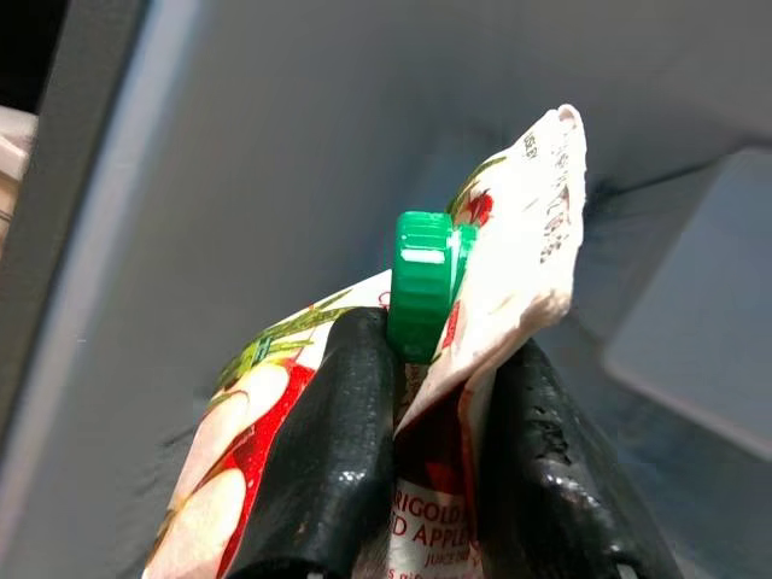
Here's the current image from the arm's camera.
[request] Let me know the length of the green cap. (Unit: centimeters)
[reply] 2.6
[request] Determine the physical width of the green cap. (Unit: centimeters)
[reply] 1.1
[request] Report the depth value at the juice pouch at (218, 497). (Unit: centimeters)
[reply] 8.8
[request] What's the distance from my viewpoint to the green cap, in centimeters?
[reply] 7.8
